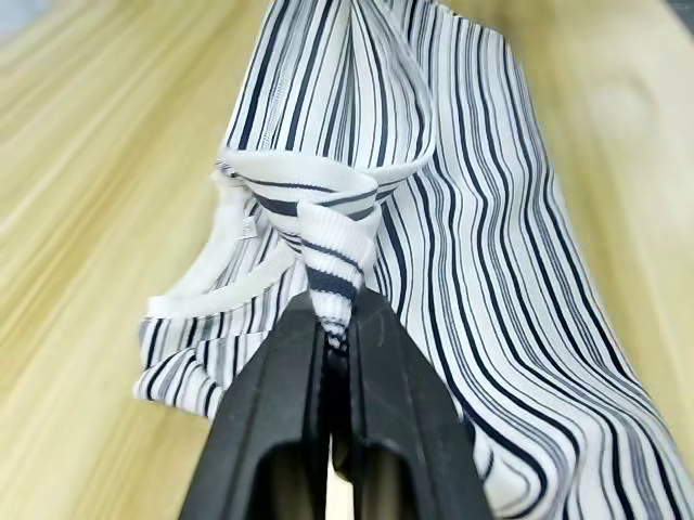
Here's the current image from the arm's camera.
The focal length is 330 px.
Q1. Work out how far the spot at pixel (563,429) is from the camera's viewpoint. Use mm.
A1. 138 mm

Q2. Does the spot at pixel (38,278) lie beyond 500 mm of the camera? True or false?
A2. false

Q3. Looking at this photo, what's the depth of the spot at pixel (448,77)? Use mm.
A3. 296 mm

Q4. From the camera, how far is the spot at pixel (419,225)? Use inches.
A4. 8.2 in

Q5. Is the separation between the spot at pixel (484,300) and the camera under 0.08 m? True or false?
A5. false

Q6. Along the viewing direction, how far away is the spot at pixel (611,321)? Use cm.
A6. 17.3 cm

